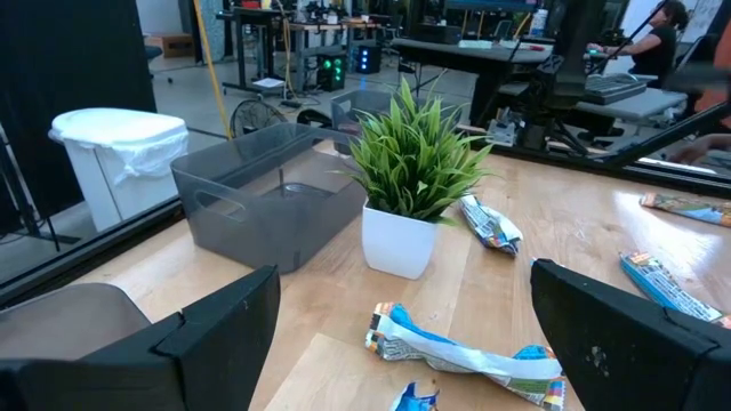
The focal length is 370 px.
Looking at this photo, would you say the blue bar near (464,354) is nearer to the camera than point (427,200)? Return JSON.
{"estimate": true}
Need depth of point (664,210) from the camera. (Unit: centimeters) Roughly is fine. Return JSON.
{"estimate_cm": 54}
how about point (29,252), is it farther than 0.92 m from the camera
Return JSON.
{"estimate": true}
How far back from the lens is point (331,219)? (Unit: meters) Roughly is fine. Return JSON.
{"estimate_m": 0.37}
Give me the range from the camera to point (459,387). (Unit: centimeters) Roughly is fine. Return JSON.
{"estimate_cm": 25}
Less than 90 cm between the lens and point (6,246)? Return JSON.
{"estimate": false}
